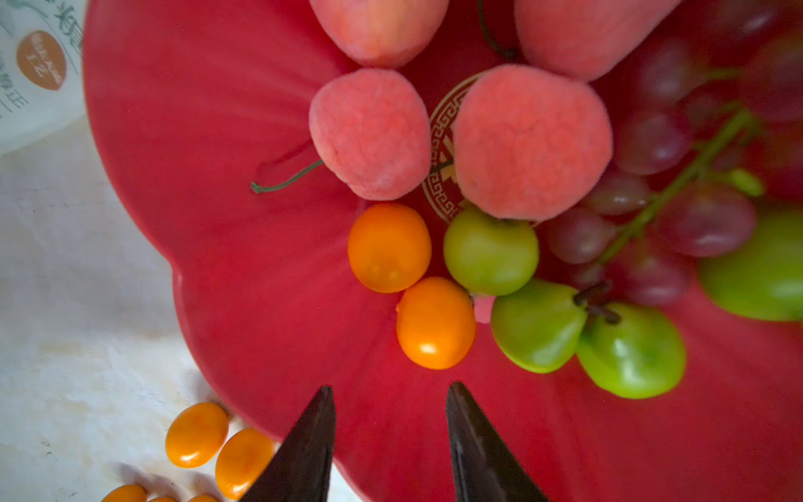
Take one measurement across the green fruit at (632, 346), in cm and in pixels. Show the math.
True span ≈ 2.8 cm
Edges: (625, 397), (638, 307)
Span in the image = √((638 − 625)² + (397 − 307)²) = 91 px
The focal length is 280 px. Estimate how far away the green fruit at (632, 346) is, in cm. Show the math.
Depth = focal length × true span ÷ span in the image = 280 × 2.8 ÷ 91 = 8.6 cm
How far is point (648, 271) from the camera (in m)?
0.084
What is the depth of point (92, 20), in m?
0.079
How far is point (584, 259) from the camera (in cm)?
9.5
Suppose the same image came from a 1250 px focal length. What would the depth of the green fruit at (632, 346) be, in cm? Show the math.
Depth = focal length × true span ÷ span in the image = 1250 × 2.8 ÷ 91 = 38.5 cm
